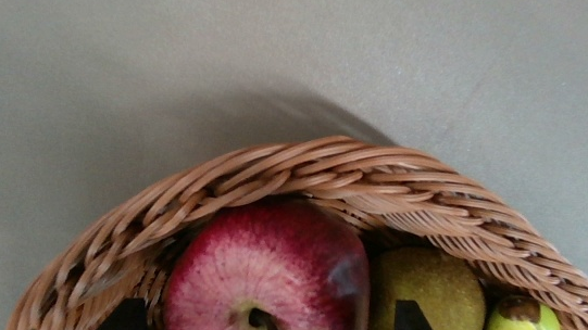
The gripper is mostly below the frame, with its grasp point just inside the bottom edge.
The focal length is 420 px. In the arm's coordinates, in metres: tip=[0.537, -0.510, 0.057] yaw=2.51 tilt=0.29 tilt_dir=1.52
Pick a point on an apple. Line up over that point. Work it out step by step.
Apple: at (265, 312)
Where the gripper would land: (270, 324)
Offset right in the image ≈ -0.003 m
Offset up in the image ≈ 0.020 m
Image right, in the arm's axes = (cos(yaw), sin(yaw)) = (cos(2.51), sin(2.51)) = (-0.807, 0.590)
Image up, in the arm's axes = (-sin(yaw), cos(yaw)) = (-0.590, -0.807)
Move = offset right × image right + offset up × image up = -0.003 × (-0.807, 0.590) + 0.020 × (-0.590, -0.807) = (-0.009, -0.018) m
Goal = tip + move = (0.537, -0.510) + (-0.009, -0.018) = (0.528, -0.528) m
Distance to move = √((-0.009)² + (-0.018)²) = 0.02012 m
Lined up to begin with (within 0.02 m)? 0.02012 ≥ 0.02, so no
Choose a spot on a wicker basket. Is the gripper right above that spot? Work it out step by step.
Wicker basket: at (393, 192)
Where the gripper would land: (270, 324)
Offset right in the image ≈ 0.047 m
Offset up in the image ≈ 0.052 m
Image right, in the arm's axes = (cos(yaw), sin(yaw)) = (cos(2.51), sin(2.51)) = (-0.807, 0.590)
Image up, in the arm's axes = (-sin(yaw), cos(yaw)) = (-0.590, -0.807)
Move = offset right × image right + offset up × image up = 0.047 × (-0.807, 0.590) + 0.052 × (-0.590, -0.807) = (-0.069, -0.014) m
Goal = tip + move = (0.537, -0.510) + (-0.069, -0.014) = (0.468, -0.524) m
Distance to move = √((-0.069)² + (-0.014)²) = 0.070 m
Lined up (within 0.02 m)? 0.070 ≥ 0.02, so no
